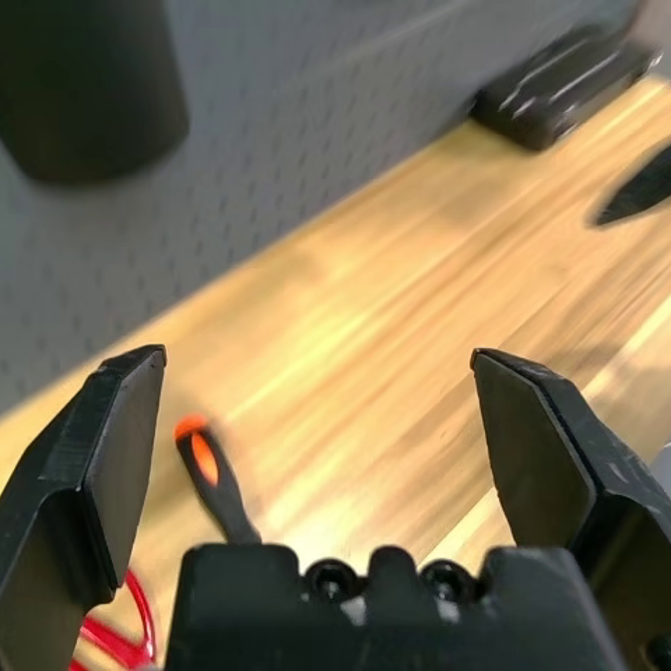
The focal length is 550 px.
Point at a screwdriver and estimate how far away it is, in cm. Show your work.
Pixel: (210, 471)
Opposite edges: (198, 491), (233, 475)
Apparent span = √((233 - 198)² + (491 - 475)²) = 38 px
Actual span ≈ 2.2 cm
Distance = focal length × actual span / apparent span = 550 × 2.2 / 38 = 31.8 cm
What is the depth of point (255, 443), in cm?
33.9
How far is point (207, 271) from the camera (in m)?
0.404
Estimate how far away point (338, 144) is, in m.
0.418
